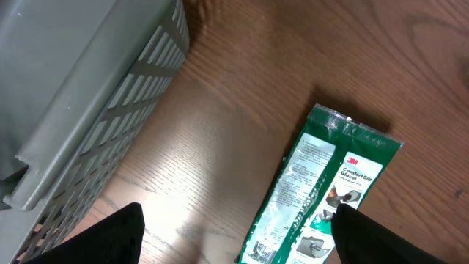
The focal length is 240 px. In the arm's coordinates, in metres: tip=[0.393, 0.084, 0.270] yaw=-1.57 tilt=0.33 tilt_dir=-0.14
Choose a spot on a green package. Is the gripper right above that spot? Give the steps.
Green package: pixel (342, 152)
Where the gripper would land: (227, 130)
Error right in the picture ≈ 0.166 m
Error up in the picture ≈ -0.027 m
Picture right, in the arm's axes = (cos(yaw), sin(yaw)) = (cos(-1.57), sin(-1.57)) = (0.001, -1.000)
Picture up, in the arm's axes = (-sin(yaw), cos(yaw)) = (1.000, 0.001)
Move = error right × picture right + error up × picture up = 0.166 × (0.001, -1.000) + (-0.027) × (1.000, 0.001) = (-0.027, -0.166) m
New position = tip + move = (0.393, 0.084) + (-0.027, -0.166) = (0.366, -0.082) m
Length of the move = √((-0.027)² + (-0.166)²) = 0.168 m
Lined up (within 0.02 m)? 0.168 ≥ 0.02, so no
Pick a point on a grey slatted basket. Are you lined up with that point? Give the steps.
Grey slatted basket: pixel (38, 223)
Where the gripper would land: (227, 130)
Error right in the picture ≈ -0.142 m
Error up in the picture ≈ -0.046 m
Picture right, in the arm's axes = (cos(yaw), sin(yaw)) = (cos(-1.57), sin(-1.57)) = (0.001, -1.000)
Picture up, in the arm's axes = (-sin(yaw), cos(yaw)) = (1.000, 0.001)
Move = error right × picture right + error up × picture up = -0.142 × (0.001, -1.000) + (-0.046) × (1.000, 0.001) = (-0.046, 0.142) m
New position = tip + move = (0.393, 0.084) + (-0.046, 0.142) = (0.347, 0.226) m
Length of the move = √((-0.046)² + 0.142²) = 0.149 m
Lined up (within 0.02 m)? 0.149 ≥ 0.02, so no
